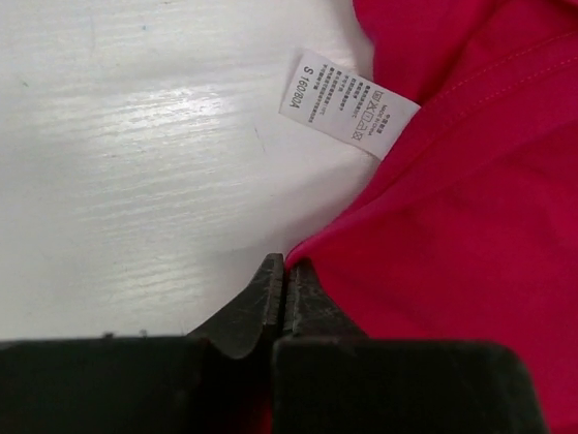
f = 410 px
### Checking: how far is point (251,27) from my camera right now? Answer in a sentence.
Point (251,27) sits 5.4 in from the camera.

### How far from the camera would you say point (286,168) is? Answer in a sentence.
Point (286,168) appears at a camera distance of 5.9 in.

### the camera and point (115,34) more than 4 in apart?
Yes.

